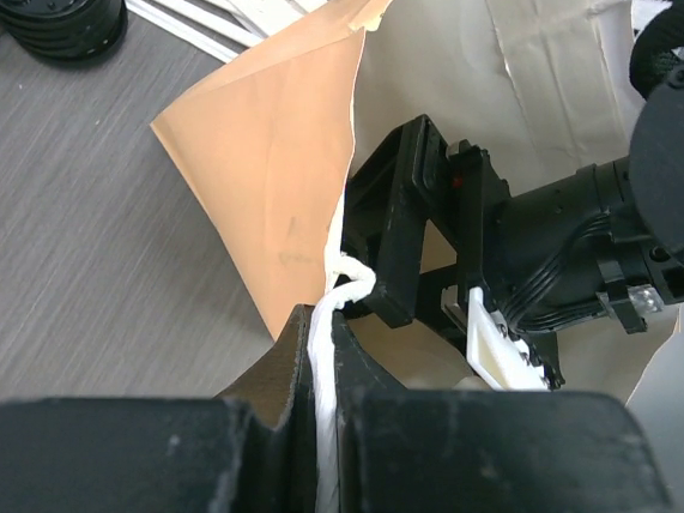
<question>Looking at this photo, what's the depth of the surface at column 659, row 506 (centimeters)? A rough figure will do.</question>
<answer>3 cm</answer>
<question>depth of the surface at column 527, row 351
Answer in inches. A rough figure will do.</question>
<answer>7 in</answer>
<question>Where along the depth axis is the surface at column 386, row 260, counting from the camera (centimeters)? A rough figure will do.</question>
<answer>17 cm</answer>
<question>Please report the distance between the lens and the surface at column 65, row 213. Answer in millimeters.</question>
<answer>376 mm</answer>
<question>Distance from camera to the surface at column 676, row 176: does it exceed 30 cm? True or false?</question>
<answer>false</answer>
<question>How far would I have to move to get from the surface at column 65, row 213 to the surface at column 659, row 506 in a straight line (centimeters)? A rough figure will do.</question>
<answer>43 cm</answer>
